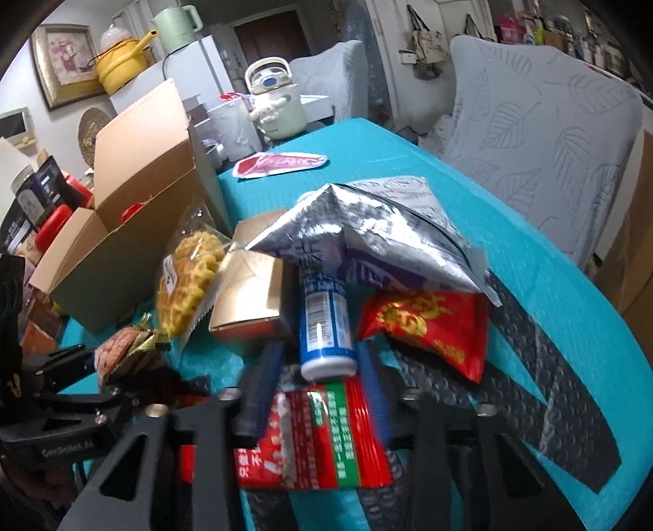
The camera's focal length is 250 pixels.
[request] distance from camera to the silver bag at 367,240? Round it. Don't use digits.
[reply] ten centimetres
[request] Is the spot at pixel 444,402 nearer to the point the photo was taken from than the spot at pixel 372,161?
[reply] yep
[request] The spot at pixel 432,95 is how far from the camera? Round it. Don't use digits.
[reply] one hundred forty-four centimetres
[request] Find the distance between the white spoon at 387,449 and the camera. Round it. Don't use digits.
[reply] white spoon not found
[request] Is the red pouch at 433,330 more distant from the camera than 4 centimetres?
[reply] yep
